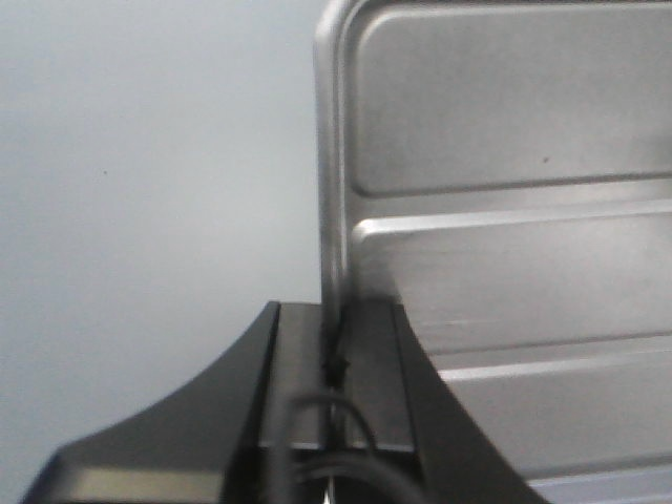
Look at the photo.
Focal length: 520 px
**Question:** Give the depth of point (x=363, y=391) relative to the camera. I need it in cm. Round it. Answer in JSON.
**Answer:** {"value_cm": 8}

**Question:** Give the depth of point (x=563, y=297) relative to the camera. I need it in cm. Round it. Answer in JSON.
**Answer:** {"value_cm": 12}

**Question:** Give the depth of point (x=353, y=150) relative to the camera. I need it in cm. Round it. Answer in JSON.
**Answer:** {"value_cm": 11}

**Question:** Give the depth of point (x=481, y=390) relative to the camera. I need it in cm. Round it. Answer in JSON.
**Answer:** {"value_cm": 13}

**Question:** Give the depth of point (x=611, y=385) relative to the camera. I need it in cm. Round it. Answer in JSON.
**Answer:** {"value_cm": 14}

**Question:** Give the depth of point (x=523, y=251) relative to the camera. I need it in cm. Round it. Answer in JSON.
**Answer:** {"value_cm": 12}

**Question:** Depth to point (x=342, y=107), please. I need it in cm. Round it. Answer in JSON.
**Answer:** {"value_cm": 11}

